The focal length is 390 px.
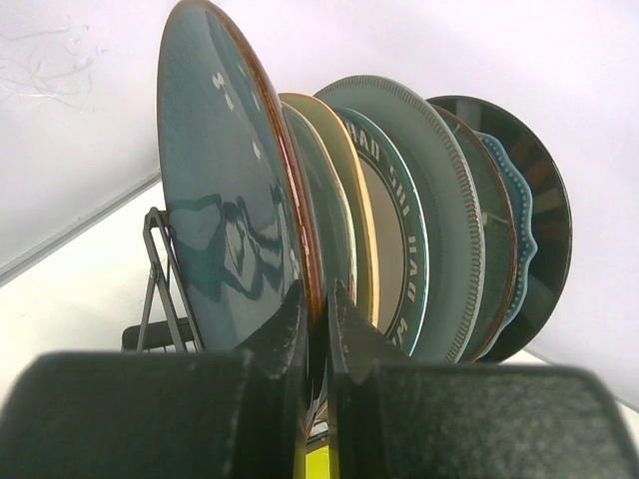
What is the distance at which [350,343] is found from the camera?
0.09 meters

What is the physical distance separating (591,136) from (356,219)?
21.91 inches

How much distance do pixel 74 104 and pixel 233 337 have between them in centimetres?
46.0

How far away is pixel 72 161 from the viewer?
1.845 feet

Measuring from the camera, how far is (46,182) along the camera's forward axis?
53.8 cm

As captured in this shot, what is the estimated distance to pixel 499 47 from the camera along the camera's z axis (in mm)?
539

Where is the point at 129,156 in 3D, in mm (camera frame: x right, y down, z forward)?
(-339, -157, 686)

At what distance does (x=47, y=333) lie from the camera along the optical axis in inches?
17.83

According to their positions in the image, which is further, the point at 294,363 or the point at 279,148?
the point at 279,148

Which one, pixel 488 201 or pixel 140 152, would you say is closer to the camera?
pixel 488 201

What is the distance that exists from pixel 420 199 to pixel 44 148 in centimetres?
52.0

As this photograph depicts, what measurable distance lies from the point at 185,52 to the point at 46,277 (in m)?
0.45

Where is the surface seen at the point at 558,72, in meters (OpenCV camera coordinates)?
(0.329, -0.238, 0.534)

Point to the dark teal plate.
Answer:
(225,191)

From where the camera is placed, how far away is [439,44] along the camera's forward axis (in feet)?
1.83

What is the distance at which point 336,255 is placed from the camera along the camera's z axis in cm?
17.6

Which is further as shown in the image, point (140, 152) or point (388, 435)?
point (140, 152)

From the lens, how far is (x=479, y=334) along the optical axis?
0.24 metres
